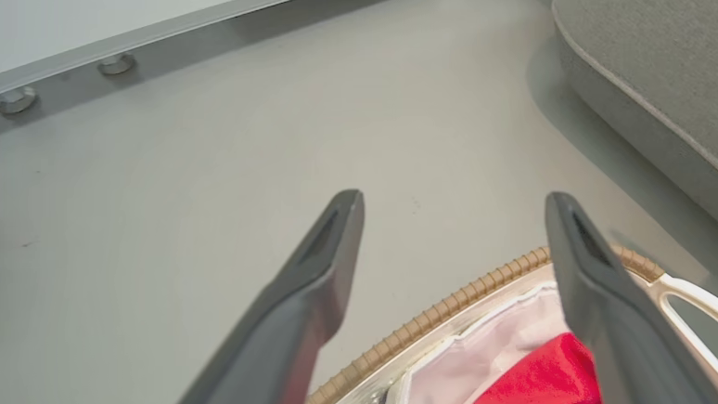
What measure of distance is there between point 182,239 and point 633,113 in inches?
17.38

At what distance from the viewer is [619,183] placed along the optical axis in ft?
1.52

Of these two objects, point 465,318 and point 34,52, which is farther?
point 34,52

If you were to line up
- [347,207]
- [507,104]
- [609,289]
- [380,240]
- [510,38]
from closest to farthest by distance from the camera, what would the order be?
[609,289] → [347,207] → [380,240] → [507,104] → [510,38]

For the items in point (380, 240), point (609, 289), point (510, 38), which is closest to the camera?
point (609, 289)

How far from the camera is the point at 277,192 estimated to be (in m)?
0.47

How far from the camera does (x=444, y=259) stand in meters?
0.43

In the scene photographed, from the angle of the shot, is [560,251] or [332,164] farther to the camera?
[332,164]

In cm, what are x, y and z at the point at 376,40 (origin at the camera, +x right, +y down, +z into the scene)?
(2.3, -21.0, 58.4)

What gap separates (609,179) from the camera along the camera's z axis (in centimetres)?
46.7

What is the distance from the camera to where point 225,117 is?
521 mm

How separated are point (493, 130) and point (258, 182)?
0.863 feet

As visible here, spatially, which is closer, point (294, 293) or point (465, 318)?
point (294, 293)

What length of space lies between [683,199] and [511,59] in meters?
0.27

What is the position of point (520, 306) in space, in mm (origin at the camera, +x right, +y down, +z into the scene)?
(110, 72, 297)

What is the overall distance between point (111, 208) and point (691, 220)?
1.932 feet

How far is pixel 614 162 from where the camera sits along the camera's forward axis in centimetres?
47.7

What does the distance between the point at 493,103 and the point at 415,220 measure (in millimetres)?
190

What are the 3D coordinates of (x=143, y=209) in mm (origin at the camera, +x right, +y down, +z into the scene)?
(-200, 6, 466)

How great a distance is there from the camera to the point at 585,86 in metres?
0.43

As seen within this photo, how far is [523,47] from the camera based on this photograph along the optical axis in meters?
0.58

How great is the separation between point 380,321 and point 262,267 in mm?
118

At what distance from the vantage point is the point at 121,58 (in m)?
0.55
